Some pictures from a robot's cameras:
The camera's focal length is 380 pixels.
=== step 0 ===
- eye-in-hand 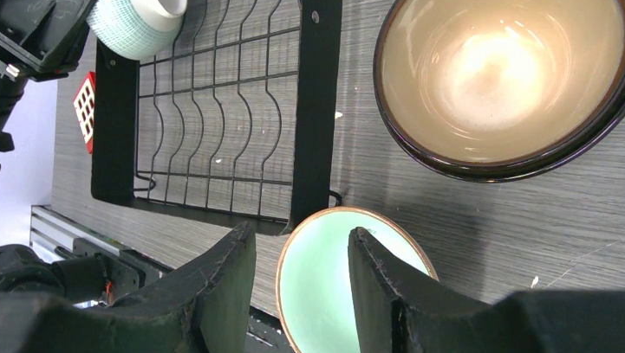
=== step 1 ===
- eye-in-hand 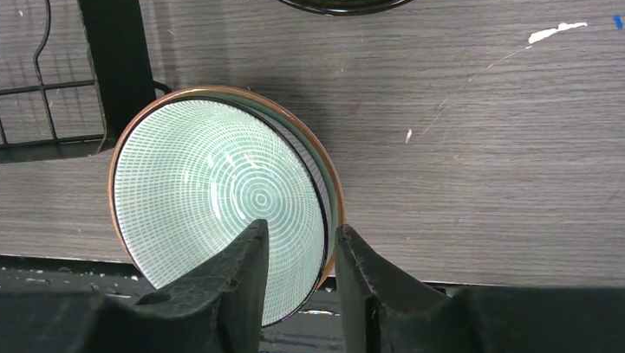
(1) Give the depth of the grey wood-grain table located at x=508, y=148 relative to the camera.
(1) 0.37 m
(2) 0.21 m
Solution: 2
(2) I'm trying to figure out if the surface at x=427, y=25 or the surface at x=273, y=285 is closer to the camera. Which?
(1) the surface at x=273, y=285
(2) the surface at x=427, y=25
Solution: 1
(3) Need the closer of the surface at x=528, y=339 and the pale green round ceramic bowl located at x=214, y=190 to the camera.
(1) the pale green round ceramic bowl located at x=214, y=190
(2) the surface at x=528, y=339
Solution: 2
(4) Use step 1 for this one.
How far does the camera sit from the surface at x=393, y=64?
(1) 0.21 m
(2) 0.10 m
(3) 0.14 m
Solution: 1
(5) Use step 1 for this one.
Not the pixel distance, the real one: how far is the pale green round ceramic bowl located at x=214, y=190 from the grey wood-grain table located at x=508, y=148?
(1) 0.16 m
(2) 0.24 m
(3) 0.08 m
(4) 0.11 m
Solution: 1
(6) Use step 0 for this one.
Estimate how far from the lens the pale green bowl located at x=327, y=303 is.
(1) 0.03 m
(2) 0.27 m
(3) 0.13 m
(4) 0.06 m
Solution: 2
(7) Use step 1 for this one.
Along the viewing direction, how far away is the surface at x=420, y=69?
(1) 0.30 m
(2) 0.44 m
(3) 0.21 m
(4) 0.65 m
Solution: 3
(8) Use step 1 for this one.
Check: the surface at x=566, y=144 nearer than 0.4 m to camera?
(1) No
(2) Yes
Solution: 2
